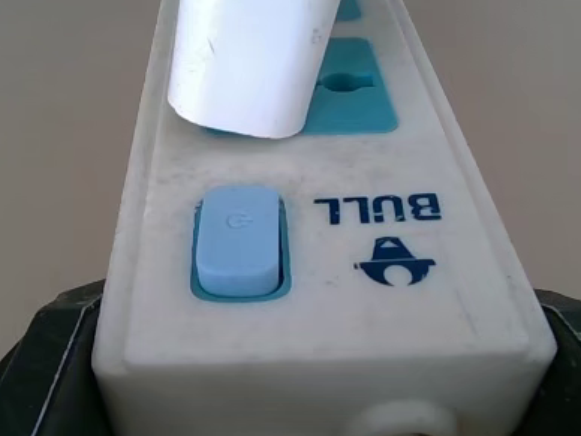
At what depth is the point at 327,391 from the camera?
0.232 feet

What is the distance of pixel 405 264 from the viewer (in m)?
0.078

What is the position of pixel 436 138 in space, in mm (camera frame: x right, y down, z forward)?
(23, -13, 96)

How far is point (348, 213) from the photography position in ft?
0.275

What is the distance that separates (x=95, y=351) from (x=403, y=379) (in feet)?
0.121

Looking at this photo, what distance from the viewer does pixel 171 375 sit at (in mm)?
66

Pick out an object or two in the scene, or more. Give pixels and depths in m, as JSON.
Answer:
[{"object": "power strip", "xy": [309, 316], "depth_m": 0.071}]

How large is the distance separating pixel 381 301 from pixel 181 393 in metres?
0.027

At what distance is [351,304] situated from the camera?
0.240 feet

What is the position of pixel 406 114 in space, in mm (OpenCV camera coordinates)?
(19, -17, 100)

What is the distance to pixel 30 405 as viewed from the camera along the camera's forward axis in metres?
0.060

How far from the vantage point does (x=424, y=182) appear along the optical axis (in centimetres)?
8.9

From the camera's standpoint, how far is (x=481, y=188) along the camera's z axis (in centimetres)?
8.8
